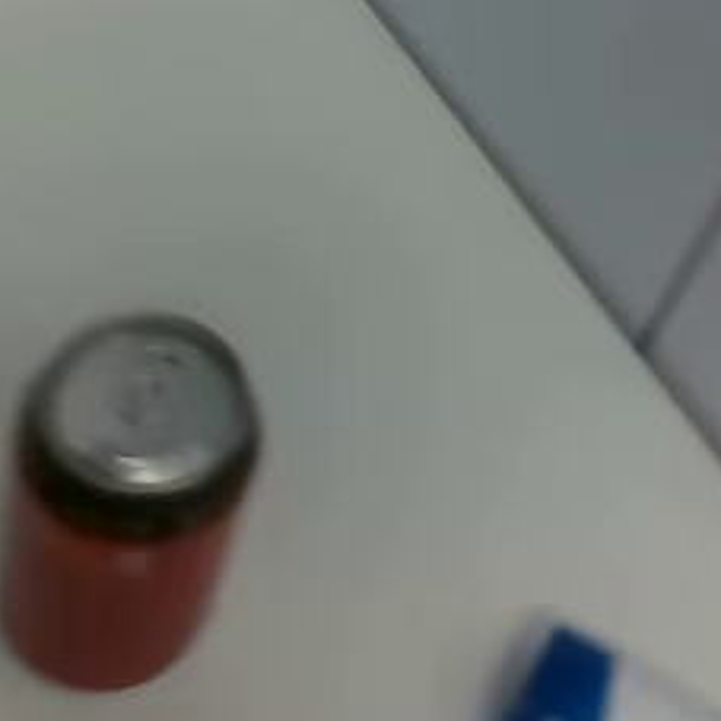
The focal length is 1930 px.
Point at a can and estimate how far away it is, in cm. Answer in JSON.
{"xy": [134, 439], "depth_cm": 49.4}
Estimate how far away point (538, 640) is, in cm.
59.8
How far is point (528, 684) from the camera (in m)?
0.571
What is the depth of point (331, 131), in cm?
71.5
